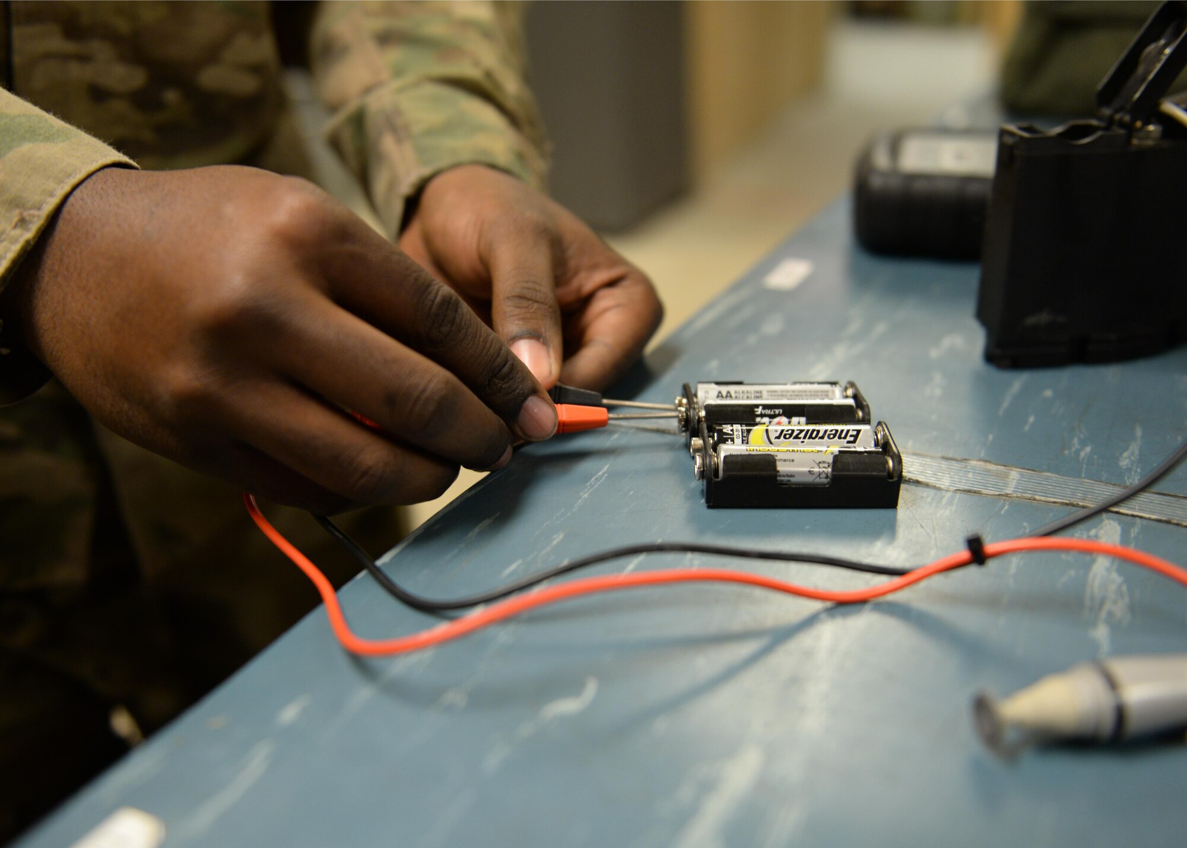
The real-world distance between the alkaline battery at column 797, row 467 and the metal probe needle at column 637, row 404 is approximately 2.6 inches.
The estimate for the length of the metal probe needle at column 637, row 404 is 0.9 inches.
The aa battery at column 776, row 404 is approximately 0.5 inches in width.
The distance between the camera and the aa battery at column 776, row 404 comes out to 11.4 inches.
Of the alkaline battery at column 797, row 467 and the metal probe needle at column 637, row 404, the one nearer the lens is the alkaline battery.
